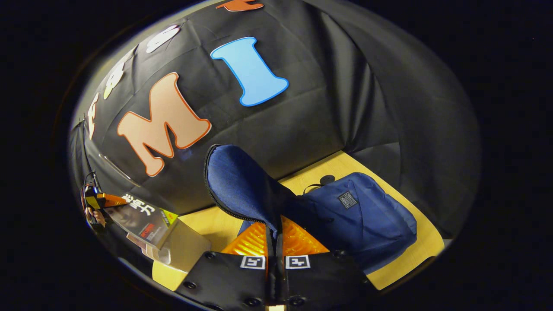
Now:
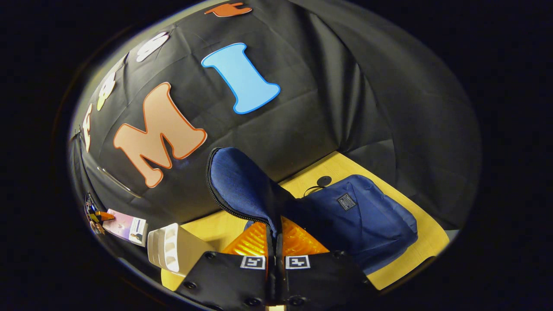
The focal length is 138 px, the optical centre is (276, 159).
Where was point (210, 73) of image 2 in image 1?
[218, 65]
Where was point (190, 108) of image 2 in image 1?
[196, 98]
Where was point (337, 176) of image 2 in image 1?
[340, 175]
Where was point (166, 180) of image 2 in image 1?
[167, 170]
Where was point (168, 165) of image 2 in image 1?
[170, 154]
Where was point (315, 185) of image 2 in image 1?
[317, 183]
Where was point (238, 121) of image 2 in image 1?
[243, 113]
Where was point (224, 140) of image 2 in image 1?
[228, 131]
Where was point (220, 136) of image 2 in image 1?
[225, 127]
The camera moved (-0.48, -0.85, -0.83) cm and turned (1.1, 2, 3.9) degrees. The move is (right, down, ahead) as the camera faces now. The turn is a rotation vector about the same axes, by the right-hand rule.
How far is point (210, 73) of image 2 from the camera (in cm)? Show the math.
Same point in image 1: (218, 65)
Lens distortion: too large to triangulate
Depth ≈ 29.9 cm
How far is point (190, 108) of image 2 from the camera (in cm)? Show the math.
Same point in image 1: (196, 98)
Lens distortion: too large to triangulate
Depth ≈ 32.7 cm
